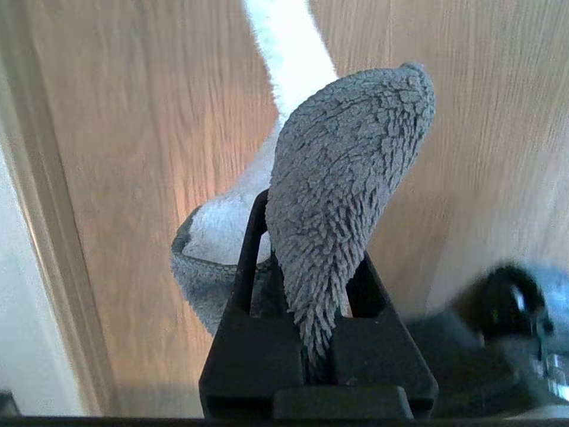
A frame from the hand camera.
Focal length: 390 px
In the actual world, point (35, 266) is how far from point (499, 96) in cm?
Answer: About 56.6 centimeters.
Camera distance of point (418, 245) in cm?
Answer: About 53.8 centimeters.
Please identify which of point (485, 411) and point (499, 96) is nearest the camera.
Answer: Point (485, 411).
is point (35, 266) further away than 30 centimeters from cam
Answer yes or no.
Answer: Yes.
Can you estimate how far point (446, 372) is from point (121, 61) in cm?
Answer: About 46.2 centimeters.
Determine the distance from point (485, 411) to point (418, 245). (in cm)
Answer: About 23.4 centimeters.
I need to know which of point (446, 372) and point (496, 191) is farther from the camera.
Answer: Point (496, 191).
